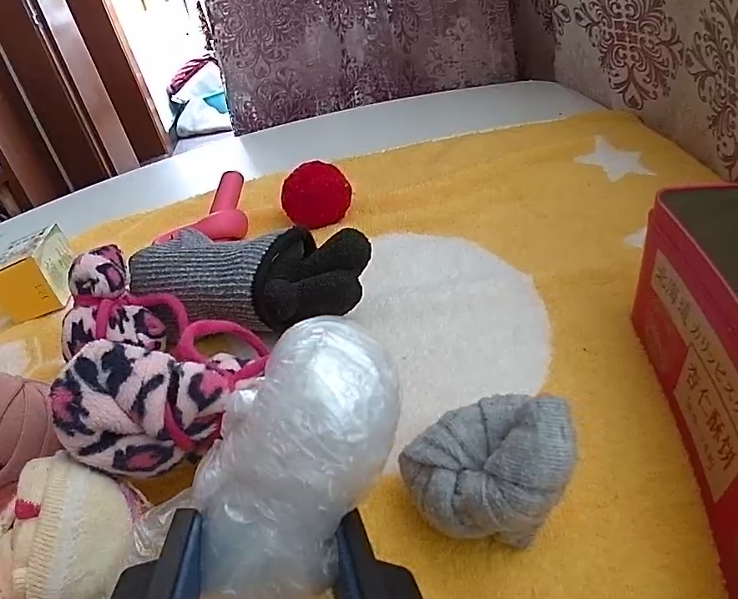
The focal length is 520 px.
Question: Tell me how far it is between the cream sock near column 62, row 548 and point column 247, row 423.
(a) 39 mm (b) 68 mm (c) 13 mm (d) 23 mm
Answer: b

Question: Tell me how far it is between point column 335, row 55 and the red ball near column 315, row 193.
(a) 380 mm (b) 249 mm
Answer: a

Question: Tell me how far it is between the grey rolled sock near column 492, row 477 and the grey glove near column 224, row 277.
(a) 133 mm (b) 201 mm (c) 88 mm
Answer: a

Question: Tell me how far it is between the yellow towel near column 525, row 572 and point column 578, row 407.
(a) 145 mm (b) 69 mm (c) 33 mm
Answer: b

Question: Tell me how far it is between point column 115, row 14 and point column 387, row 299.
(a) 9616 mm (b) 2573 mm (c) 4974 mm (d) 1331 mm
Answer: b

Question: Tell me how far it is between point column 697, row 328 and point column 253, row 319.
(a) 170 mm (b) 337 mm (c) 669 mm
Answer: a

